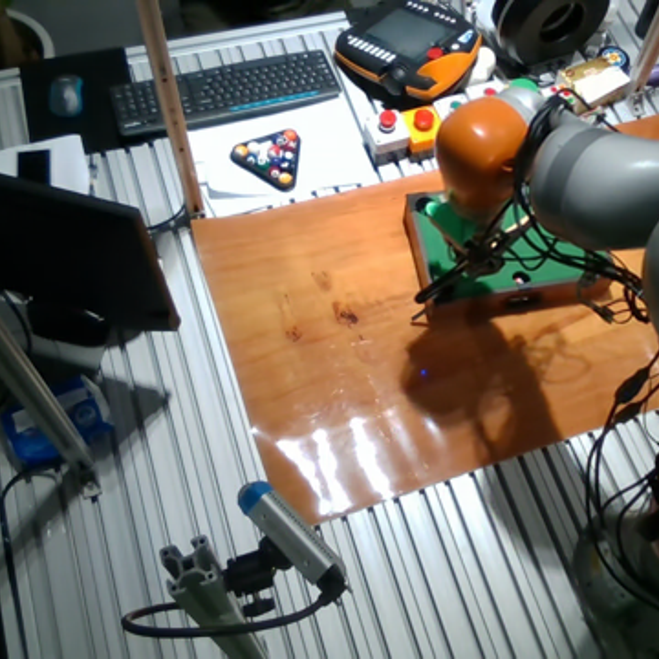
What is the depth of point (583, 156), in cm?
89.9
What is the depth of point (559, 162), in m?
0.92
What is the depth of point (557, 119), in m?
1.04
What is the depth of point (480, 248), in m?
1.30
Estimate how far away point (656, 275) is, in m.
0.77
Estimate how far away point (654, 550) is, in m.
0.98
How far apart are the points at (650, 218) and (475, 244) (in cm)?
43.2
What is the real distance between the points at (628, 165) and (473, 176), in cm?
22.5
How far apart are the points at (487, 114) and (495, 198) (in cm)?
11.5
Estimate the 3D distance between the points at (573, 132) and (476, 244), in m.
0.37
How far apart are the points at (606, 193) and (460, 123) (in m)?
0.23
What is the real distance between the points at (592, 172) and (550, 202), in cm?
6.3
